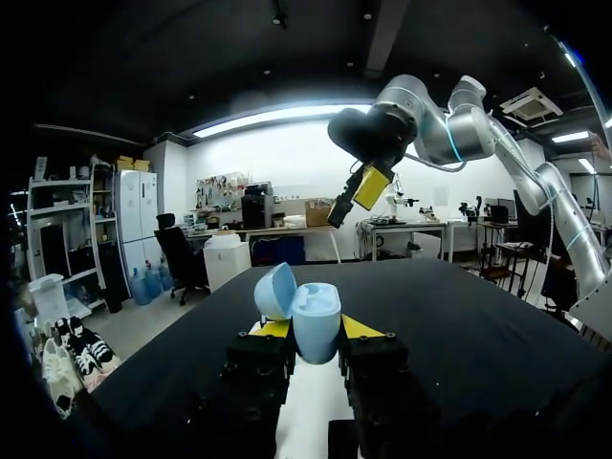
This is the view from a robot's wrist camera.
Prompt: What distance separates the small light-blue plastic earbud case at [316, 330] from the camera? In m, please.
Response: approx. 0.09 meters

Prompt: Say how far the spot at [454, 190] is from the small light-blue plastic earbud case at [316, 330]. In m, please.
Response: approx. 3.70 meters

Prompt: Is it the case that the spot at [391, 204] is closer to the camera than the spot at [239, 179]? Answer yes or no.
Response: yes

